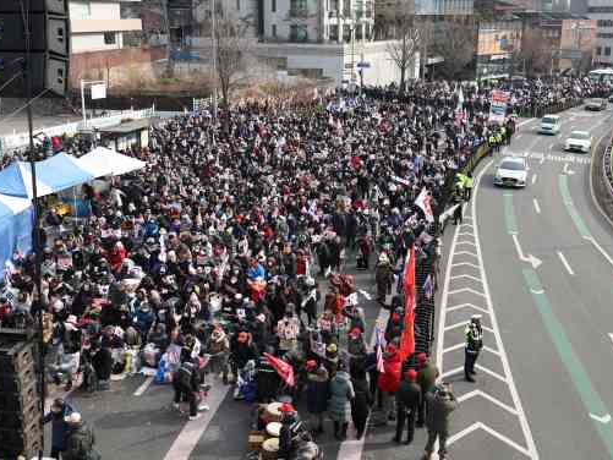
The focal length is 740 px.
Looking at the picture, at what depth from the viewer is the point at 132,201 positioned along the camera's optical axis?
2398cm

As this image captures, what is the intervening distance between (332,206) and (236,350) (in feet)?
33.1

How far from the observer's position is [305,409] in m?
13.2

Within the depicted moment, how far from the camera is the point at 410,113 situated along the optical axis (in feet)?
151

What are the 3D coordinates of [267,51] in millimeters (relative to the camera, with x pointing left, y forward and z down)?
(4031, 76469, -18334)

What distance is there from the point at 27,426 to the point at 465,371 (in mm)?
8168

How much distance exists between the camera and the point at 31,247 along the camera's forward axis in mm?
20150

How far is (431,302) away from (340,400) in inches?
200

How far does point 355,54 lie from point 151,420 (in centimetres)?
6525

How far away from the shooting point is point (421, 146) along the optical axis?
34.6 metres

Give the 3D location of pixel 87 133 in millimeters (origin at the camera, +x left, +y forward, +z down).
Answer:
(9174, 31163, -4024)

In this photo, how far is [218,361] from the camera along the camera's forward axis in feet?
47.4

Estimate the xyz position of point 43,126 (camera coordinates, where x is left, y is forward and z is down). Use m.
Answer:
(16.59, 46.94, -6.52)

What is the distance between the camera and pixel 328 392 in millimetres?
11982

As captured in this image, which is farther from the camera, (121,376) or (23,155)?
(23,155)

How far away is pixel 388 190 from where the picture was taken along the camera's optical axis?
1009 inches

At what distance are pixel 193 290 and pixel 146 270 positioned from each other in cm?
279

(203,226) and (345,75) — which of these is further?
(345,75)

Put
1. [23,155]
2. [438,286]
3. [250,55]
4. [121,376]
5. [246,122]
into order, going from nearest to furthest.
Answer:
[121,376] → [438,286] → [23,155] → [246,122] → [250,55]

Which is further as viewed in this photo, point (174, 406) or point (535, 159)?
point (535, 159)

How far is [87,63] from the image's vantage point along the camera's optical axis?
64.8 metres

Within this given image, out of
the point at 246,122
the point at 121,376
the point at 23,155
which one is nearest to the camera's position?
the point at 121,376

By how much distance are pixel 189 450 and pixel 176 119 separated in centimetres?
3286
